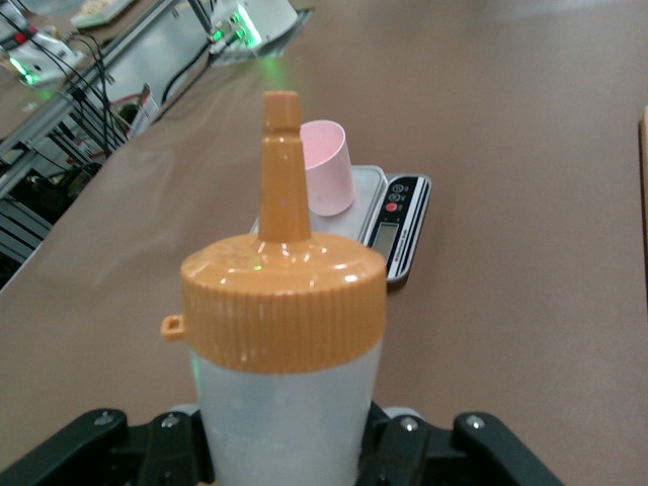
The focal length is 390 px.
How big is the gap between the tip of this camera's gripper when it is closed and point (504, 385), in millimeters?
227

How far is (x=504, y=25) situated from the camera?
2.016ft

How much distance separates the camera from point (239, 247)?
0.306 feet

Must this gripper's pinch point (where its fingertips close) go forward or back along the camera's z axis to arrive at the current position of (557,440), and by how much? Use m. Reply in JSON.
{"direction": "forward", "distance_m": 0.122}

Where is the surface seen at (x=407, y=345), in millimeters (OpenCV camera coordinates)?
(76, 95, 366)

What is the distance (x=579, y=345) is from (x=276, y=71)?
710mm

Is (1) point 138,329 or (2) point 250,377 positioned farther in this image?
(1) point 138,329

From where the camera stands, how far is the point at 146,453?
9.9cm

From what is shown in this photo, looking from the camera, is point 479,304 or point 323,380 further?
point 479,304

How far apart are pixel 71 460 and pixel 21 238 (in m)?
1.532

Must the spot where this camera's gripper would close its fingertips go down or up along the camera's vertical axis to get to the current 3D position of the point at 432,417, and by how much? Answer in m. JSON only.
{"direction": "down", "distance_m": 0.084}

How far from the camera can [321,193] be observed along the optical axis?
0.408m

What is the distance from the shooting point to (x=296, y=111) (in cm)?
9.0

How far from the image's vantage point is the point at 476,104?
52.8 centimetres

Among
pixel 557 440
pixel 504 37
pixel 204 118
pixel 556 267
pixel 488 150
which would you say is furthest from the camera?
pixel 204 118

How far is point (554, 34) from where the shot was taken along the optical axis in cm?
56.0

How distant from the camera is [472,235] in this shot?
412 millimetres

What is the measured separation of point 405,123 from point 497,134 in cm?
12.8

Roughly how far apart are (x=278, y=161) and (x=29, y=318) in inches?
26.62

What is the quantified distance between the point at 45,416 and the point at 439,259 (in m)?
0.498

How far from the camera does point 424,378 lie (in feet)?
1.128

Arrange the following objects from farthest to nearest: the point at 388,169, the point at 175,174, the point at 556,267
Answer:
1. the point at 175,174
2. the point at 388,169
3. the point at 556,267

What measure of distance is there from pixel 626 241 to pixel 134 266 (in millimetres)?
600

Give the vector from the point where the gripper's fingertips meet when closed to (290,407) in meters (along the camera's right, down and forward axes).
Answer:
(0.003, -0.024, -0.079)

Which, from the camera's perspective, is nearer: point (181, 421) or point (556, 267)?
point (181, 421)

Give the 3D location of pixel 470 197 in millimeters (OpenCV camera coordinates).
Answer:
(162, -53, 441)

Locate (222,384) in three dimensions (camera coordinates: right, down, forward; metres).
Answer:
(-0.023, 0.031, 0.085)
